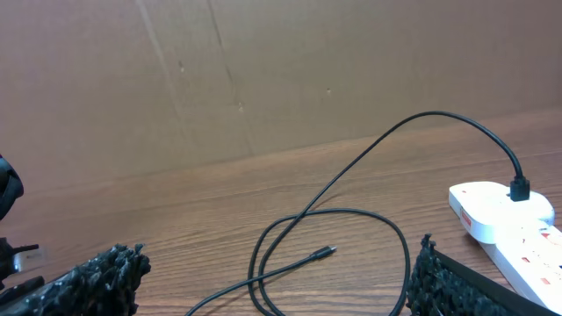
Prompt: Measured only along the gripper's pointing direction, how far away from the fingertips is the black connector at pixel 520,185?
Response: The remaining forward travel before the fingers are even with the black connector at pixel 520,185 is 15.4cm.

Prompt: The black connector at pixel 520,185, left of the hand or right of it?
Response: Measured against the claw, the black connector at pixel 520,185 lies right.

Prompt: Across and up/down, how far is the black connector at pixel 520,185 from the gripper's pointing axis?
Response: To line the gripper up with the black connector at pixel 520,185 in its own frame, it should move 22.1cm right and 6.0cm down.

